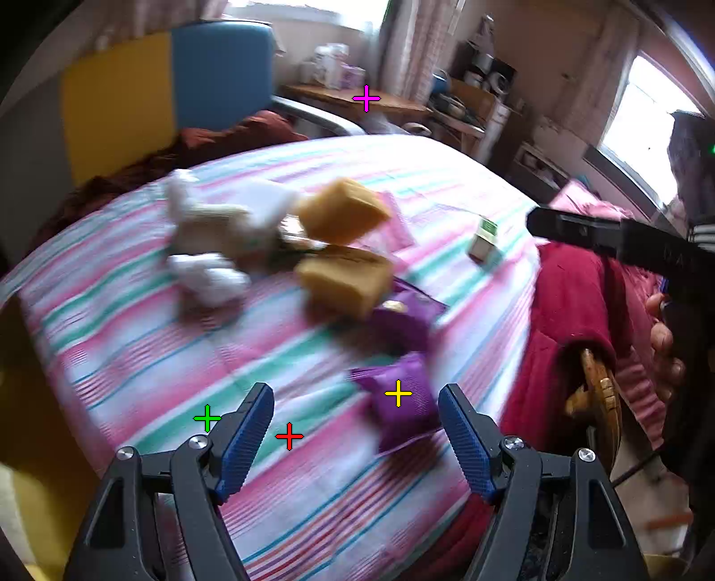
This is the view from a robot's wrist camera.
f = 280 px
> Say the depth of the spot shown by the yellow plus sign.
Looks like 16.6 centimetres.
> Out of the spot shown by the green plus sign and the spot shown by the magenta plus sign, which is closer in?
The spot shown by the green plus sign, it seems.
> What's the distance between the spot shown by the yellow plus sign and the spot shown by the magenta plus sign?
Straight line: 117.0 centimetres.
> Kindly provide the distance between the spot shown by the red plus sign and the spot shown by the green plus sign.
Just about 5.7 centimetres.
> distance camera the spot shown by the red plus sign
Around 16.0 centimetres.
